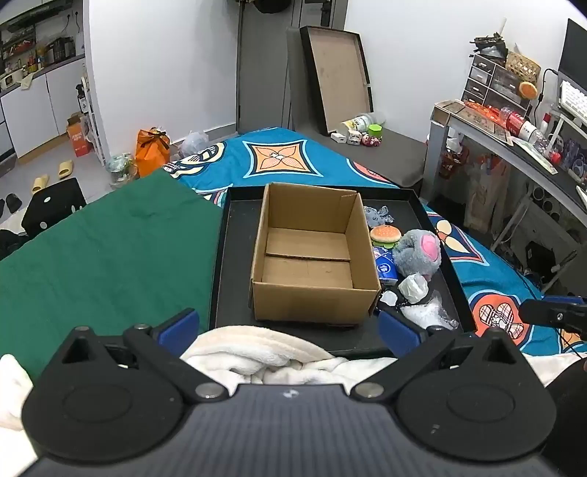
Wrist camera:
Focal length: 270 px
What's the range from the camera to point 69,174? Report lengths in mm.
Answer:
1385 millimeters
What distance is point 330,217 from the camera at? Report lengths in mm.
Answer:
479 millimeters
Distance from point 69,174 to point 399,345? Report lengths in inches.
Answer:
82.1 inches
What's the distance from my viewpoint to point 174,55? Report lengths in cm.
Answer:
118.7 centimeters
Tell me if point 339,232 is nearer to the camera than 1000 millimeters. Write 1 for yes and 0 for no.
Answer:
1
